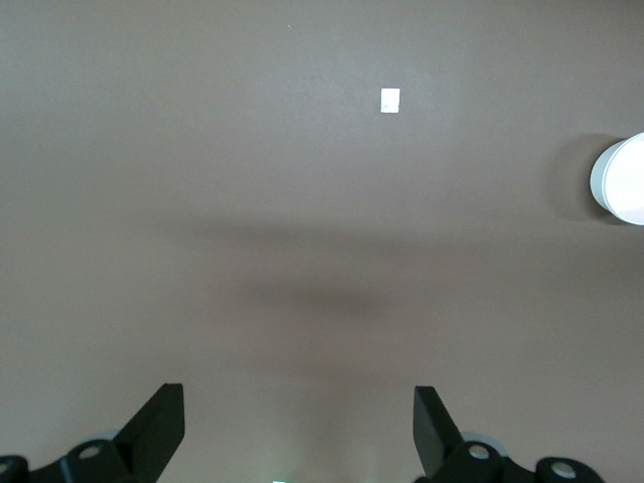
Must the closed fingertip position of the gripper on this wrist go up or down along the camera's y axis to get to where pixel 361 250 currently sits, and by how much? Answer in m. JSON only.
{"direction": "up", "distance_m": 0.056}

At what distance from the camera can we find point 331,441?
656 millimetres

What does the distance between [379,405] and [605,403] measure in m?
0.36

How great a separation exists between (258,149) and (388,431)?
1.633 feet

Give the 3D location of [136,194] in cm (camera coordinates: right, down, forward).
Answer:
(-27.4, -7.4, 56.2)

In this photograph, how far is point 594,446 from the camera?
0.64 meters

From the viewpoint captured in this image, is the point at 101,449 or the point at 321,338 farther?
the point at 321,338

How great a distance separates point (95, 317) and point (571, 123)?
0.76 m

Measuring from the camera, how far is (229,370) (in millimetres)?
629

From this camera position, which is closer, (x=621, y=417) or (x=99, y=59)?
(x=99, y=59)

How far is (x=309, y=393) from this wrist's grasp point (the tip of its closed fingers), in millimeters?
504

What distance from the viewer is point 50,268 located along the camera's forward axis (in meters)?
0.59

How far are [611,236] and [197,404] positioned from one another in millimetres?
689

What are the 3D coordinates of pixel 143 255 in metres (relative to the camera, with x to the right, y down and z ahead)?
(-0.273, 0.014, 0.584)

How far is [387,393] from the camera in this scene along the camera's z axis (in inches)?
24.81

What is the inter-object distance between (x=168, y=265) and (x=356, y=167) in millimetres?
316

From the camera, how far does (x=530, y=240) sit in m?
0.56

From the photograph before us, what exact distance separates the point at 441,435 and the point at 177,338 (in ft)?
1.89

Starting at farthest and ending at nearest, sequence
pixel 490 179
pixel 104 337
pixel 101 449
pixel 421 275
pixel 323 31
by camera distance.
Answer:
pixel 104 337 → pixel 421 275 → pixel 490 179 → pixel 323 31 → pixel 101 449

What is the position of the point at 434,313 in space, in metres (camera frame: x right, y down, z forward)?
(0.166, 0.103, 0.594)

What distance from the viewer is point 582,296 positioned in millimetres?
581

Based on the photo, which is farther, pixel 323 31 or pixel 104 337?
pixel 104 337

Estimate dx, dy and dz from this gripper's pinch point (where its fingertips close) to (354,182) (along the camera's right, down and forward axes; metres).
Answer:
(0.052, -0.151, 0.385)

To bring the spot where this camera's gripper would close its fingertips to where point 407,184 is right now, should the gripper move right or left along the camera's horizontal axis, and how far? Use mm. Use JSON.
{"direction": "right", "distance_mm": 125}

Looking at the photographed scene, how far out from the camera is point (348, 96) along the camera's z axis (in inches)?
20.51

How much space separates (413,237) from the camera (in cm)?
56.7

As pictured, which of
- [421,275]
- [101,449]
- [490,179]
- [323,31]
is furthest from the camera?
[421,275]
